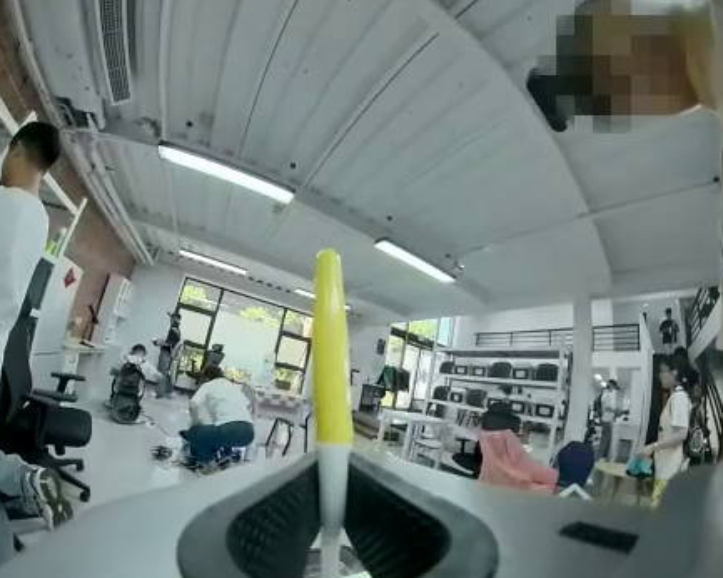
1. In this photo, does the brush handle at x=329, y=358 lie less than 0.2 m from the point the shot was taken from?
Yes
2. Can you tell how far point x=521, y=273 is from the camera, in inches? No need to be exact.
~127 in
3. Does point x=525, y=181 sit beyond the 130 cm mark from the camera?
Yes
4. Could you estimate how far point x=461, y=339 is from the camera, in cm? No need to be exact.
~579 cm
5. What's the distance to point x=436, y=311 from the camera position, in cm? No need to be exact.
~469 cm
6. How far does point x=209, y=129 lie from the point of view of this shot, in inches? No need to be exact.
~72 in
